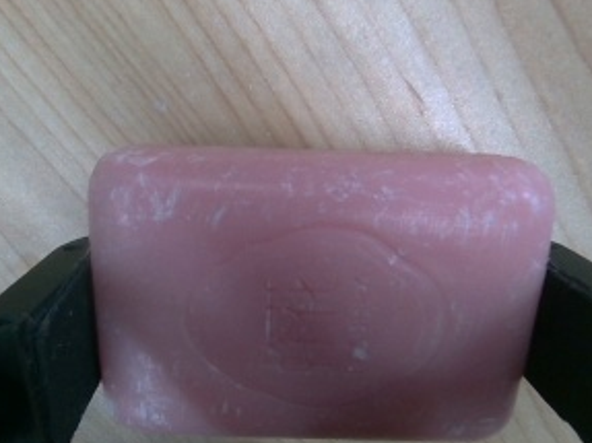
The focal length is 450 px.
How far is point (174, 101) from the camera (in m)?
0.094
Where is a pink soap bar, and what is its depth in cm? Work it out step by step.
Pixel: (318, 277)
Opposite edges: (95, 288), (536, 299)
Span in the image = √((536 - 95)² + (299 - 288)²) = 441 px
True span ≈ 7.1 cm
Distance = focal length × true span / span in the image = 450 × 7.1 / 441 = 7.2 cm
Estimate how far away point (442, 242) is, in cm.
6.7
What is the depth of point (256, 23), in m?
0.090
